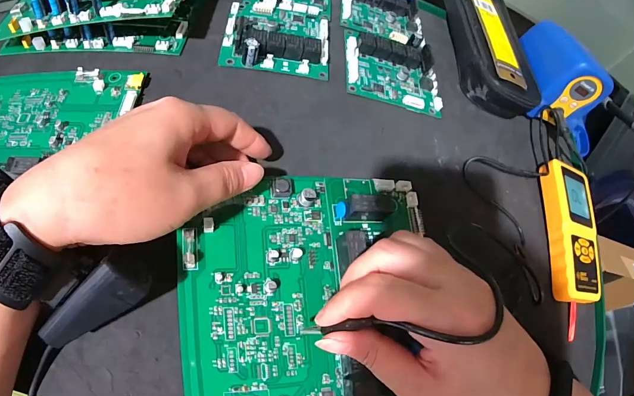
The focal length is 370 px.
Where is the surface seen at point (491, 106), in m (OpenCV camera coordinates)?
(0.185, -0.104, 0.351)

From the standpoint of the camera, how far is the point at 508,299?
273 millimetres

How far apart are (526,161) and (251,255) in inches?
12.14

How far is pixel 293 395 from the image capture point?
198 millimetres

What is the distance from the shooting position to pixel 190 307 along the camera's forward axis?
0.20 m

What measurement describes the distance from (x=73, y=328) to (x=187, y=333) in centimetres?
7.0

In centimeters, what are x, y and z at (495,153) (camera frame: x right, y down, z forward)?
(18.0, -5.1, 34.0)

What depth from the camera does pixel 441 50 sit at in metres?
0.39

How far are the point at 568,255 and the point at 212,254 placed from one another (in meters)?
0.31

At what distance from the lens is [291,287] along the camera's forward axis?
8.89 inches

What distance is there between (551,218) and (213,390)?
337mm

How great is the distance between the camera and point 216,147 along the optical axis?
236 mm

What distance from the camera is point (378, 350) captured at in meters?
0.17

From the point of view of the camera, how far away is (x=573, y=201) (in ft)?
1.02

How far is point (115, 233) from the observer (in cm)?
14.0

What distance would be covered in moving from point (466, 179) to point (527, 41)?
0.23 m

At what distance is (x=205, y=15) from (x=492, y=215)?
322 millimetres

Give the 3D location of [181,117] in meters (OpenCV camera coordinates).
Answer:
(-0.065, -0.041, 0.168)
